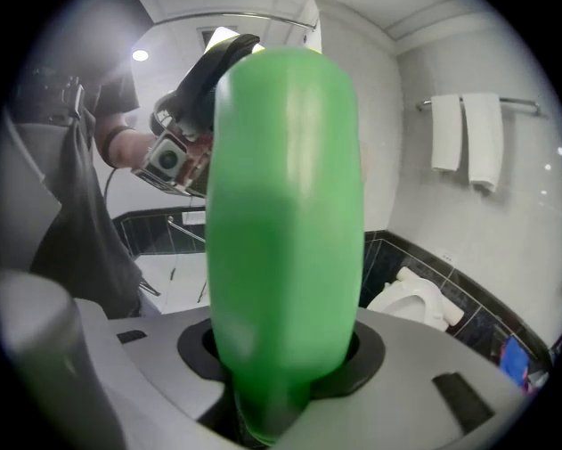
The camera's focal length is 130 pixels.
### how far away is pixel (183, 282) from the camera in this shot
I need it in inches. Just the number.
38.3

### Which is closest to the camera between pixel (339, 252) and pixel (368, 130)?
pixel (339, 252)

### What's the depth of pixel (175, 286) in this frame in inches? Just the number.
36.1

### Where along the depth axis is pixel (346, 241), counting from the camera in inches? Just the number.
1.9

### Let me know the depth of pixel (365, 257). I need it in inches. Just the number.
30.4

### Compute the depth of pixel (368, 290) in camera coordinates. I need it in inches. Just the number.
33.5

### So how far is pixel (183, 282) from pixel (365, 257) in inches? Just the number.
57.1

